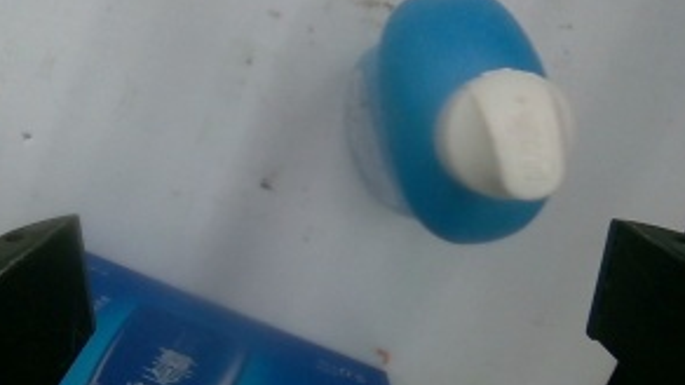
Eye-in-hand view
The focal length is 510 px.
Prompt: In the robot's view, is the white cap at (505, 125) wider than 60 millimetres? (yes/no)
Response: No

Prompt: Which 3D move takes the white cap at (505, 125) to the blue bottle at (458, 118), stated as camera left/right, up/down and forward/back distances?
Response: 9 millimetres left; 3 millimetres up; 8 millimetres forward

